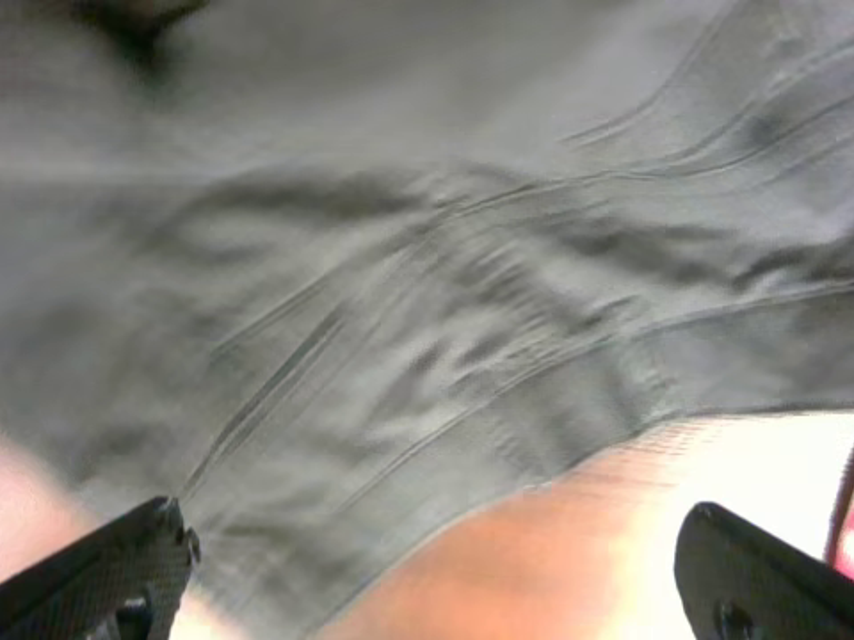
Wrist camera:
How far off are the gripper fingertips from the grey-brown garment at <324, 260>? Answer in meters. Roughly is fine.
0.16 metres away.

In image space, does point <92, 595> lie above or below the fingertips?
In the shot, point <92, 595> is below the fingertips.

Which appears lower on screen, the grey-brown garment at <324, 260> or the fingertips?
The fingertips are lower in the picture.

